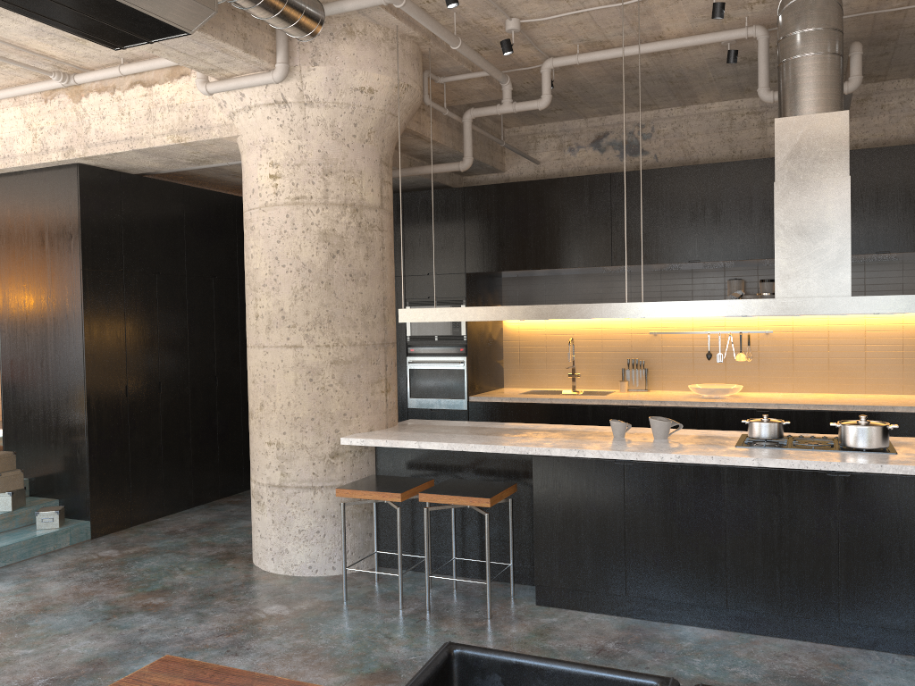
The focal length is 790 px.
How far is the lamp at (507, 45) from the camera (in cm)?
551.5
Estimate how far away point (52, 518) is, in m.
6.159
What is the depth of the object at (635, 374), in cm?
804.7
